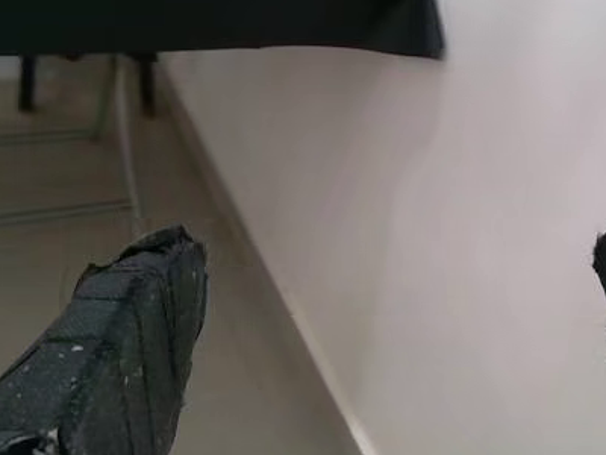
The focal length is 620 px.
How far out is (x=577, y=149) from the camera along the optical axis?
484 mm

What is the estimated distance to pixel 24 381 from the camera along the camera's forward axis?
67mm

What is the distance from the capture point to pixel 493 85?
21.81 inches

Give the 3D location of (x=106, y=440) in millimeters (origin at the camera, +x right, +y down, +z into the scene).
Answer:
(-21, 23, 70)

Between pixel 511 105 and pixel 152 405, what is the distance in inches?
20.38

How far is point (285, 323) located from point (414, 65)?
0.530 meters

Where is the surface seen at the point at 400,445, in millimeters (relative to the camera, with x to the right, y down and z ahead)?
(131, 286, 820)

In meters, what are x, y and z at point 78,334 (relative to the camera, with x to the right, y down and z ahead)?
(-0.026, 0.012, 0.073)

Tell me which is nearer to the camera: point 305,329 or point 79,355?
point 79,355

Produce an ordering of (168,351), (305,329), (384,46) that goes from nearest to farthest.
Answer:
1. (168,351)
2. (384,46)
3. (305,329)

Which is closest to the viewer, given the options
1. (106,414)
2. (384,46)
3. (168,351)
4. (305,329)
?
(106,414)

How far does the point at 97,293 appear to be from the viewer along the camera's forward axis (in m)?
0.083

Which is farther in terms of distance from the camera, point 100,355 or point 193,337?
point 193,337

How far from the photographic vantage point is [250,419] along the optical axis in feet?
3.017

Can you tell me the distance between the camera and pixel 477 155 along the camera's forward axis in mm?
585

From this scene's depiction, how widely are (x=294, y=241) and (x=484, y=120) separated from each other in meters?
0.465

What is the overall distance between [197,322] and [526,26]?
0.491 m

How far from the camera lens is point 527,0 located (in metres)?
0.500

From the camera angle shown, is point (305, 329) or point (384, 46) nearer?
point (384, 46)

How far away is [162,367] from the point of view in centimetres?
8.8

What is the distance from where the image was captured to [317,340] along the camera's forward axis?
3.180ft

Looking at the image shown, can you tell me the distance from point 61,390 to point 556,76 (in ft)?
1.660
